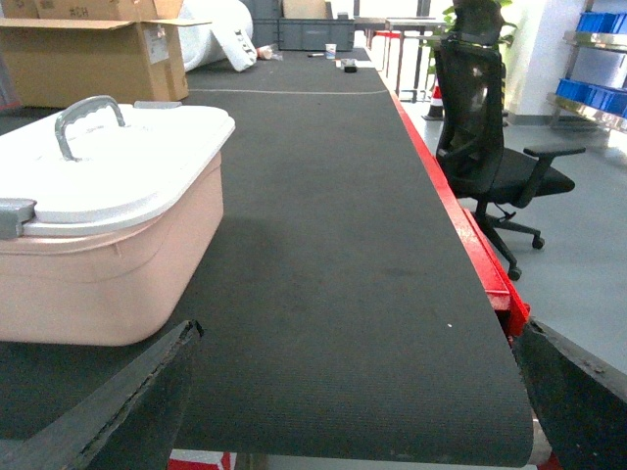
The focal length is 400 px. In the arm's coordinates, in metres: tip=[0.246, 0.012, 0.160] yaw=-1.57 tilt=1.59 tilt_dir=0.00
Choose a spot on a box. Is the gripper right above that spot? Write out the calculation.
Box: pixel (109, 274)
Where the gripper would land: below the image
Offset right in the image ≈ -0.180 m
Offset up in the image ≈ 0.183 m
Image right, in the arm's axes = (cos(yaw), sin(yaw)) = (cos(-1.57), sin(-1.57)) = (0.001, -1.000)
Image up, in the arm's axes = (-sin(yaw), cos(yaw)) = (1.000, 0.001)
Move = offset right × image right + offset up × image up = -0.180 × (0.001, -1.000) + 0.183 × (1.000, 0.001) = (0.183, 0.180) m
Goal = tip + move = (0.246, 0.012) + (0.183, 0.180) = (0.429, 0.192) m
Length of the move = √(0.183² + 0.180²) = 0.257 m
Lined up (within 0.02 m)? 0.257 ≥ 0.02, so no
